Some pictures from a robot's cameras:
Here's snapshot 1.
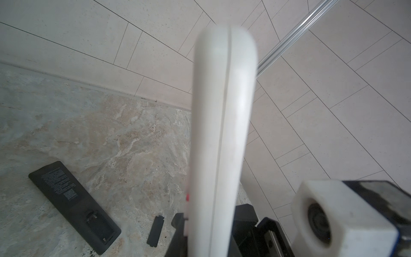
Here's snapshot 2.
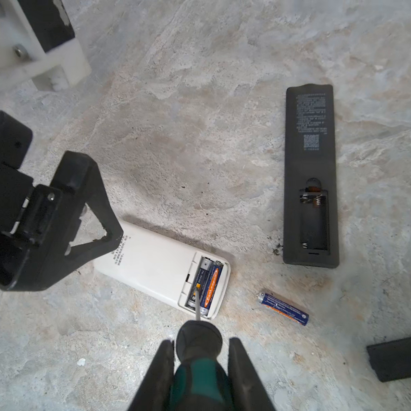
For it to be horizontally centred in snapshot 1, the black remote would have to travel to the right.
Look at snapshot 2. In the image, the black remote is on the right.
